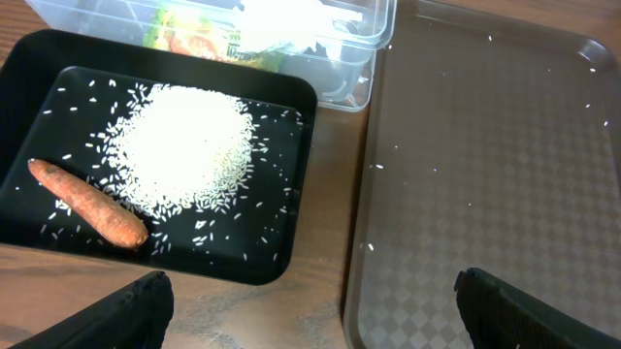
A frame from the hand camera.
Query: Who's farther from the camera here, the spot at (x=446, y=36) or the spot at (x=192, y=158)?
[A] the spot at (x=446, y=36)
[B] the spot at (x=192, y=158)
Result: A
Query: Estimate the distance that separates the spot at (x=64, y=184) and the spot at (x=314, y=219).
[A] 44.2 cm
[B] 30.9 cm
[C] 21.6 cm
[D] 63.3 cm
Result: C
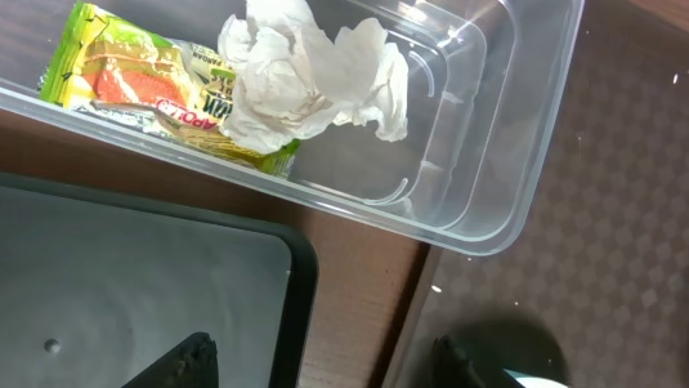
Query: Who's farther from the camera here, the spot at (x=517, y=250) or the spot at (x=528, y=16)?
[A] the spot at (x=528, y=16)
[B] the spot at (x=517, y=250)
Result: B
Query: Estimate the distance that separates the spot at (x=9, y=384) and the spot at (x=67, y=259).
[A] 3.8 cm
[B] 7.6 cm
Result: B
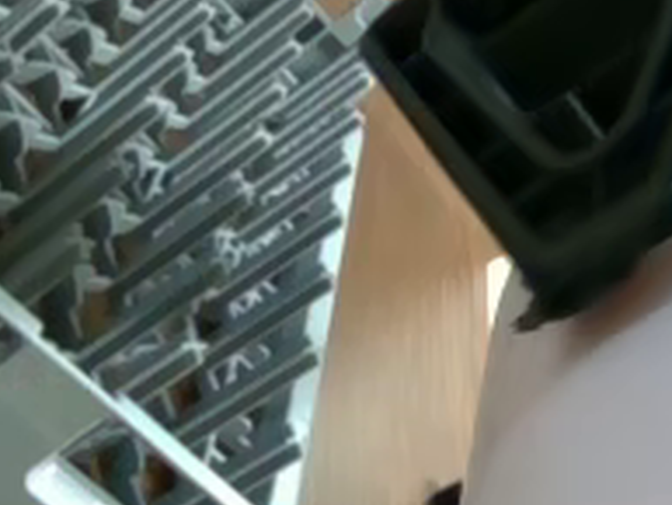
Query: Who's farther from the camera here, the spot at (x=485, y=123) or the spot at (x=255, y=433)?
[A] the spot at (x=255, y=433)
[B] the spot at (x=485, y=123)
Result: A
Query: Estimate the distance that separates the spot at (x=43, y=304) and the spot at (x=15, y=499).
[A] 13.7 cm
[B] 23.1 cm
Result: A
